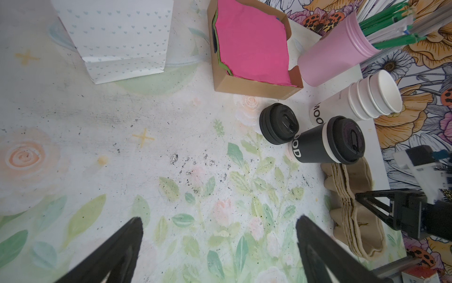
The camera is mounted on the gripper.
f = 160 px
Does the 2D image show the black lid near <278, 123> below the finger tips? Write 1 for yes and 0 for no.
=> 0
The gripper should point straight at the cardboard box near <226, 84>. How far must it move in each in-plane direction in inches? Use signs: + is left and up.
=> -0.4, 1.3
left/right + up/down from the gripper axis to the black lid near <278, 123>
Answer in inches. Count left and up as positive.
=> -4.9, -1.6
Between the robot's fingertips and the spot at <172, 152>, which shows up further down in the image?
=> the robot's fingertips
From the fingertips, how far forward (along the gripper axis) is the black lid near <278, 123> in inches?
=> 10.1
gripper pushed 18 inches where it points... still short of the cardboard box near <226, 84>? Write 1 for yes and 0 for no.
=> 0
